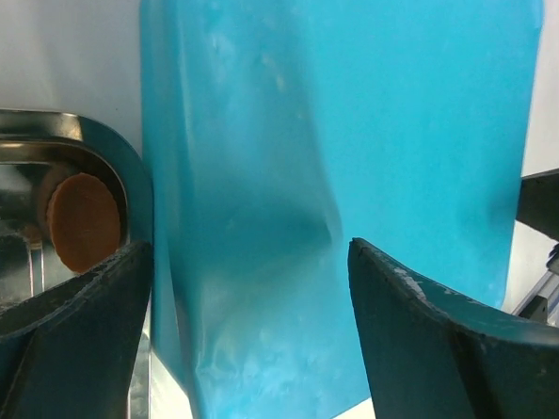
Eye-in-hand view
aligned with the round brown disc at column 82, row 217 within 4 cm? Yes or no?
No

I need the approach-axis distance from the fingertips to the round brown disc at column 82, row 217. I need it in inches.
0.3

